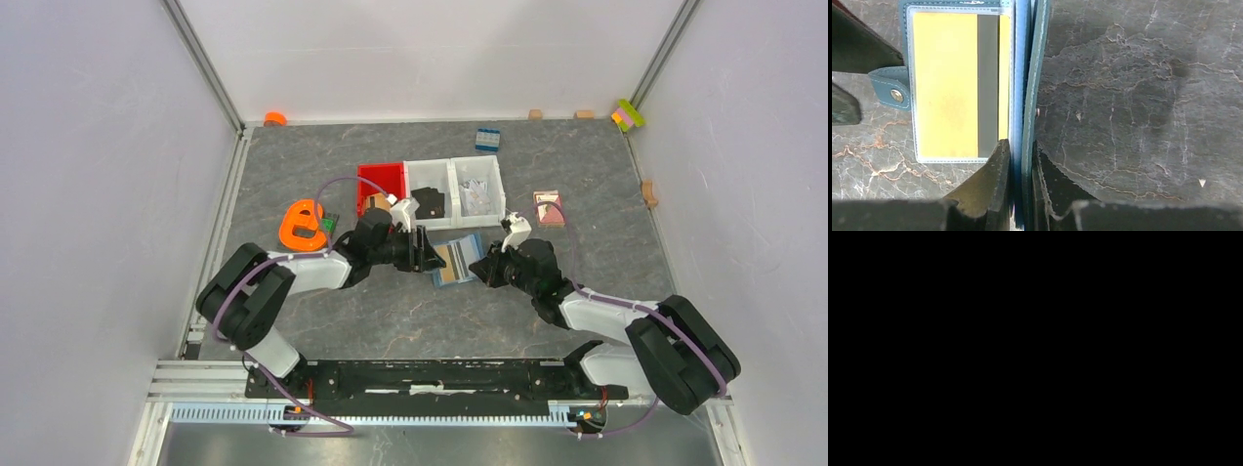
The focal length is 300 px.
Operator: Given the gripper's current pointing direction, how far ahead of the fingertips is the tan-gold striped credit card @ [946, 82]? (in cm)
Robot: 4.0
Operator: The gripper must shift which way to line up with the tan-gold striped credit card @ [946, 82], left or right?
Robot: left
